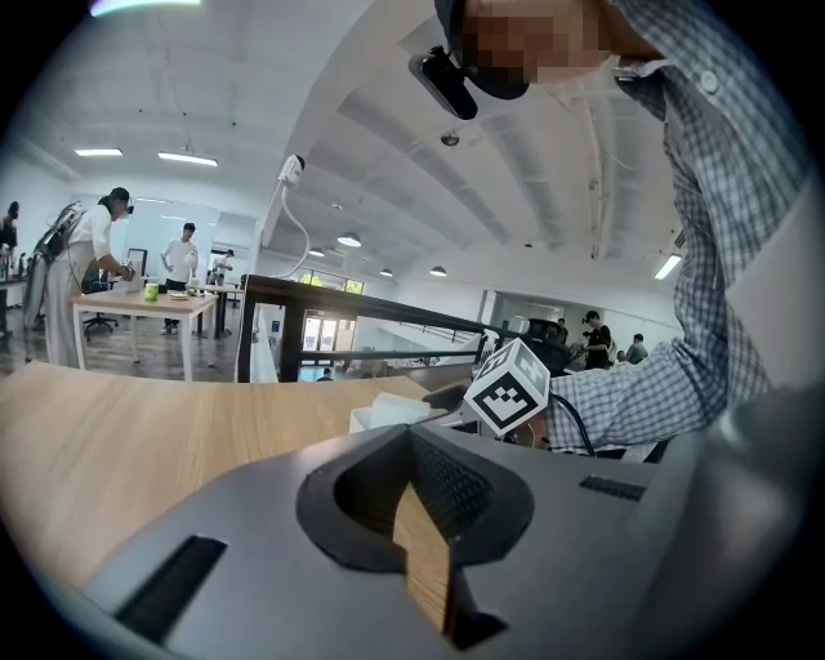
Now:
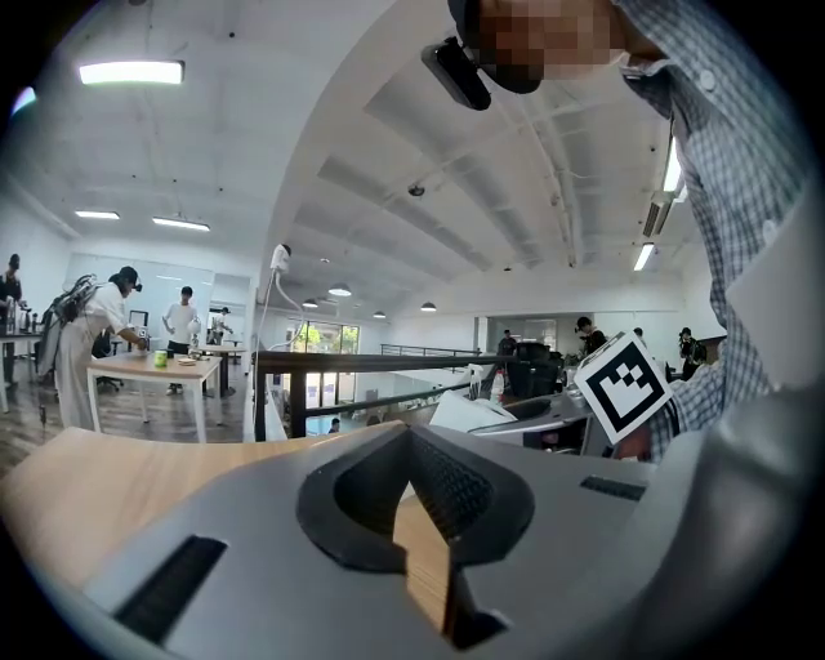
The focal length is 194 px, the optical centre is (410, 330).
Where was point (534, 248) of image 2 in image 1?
[560, 229]
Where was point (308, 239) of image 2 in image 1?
[321, 180]
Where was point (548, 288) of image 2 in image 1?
[564, 274]
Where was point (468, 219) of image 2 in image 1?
[497, 185]
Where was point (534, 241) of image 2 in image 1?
[561, 222]
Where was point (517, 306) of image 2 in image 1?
[529, 286]
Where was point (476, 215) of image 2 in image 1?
[506, 182]
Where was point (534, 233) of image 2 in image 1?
[562, 214]
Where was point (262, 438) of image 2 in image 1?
[244, 381]
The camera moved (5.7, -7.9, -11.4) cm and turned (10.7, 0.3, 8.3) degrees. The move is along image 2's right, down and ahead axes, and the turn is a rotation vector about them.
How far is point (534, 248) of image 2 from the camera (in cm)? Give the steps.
Same point in image 1: (560, 229)
Lens distortion: too large to triangulate
Estimated depth ≈ 418.9 cm
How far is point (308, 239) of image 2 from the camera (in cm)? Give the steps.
Same point in image 1: (321, 180)
Lens distortion: too large to triangulate
Estimated depth ≈ 426.3 cm
